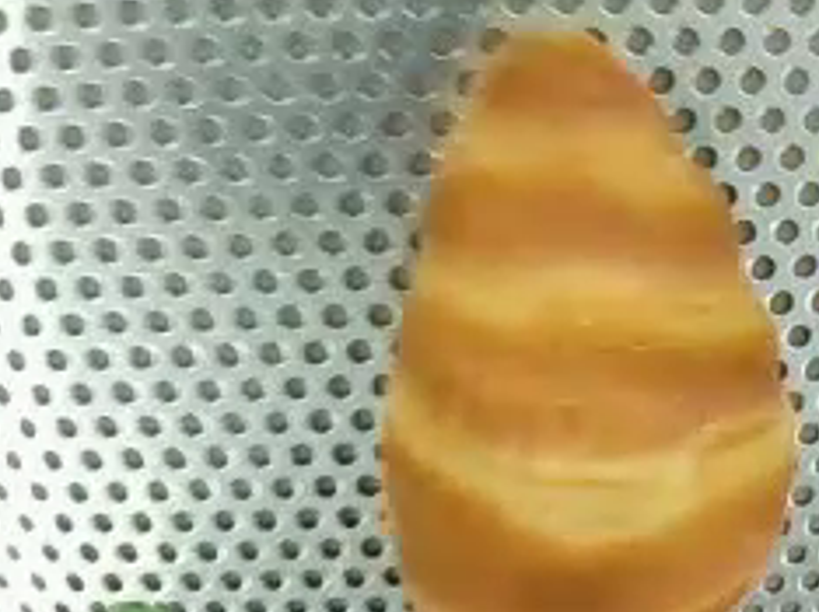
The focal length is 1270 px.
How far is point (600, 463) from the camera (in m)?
0.187
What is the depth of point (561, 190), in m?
0.186
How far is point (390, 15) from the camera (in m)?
0.208
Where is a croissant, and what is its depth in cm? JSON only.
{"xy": [586, 438], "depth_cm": 18.6}
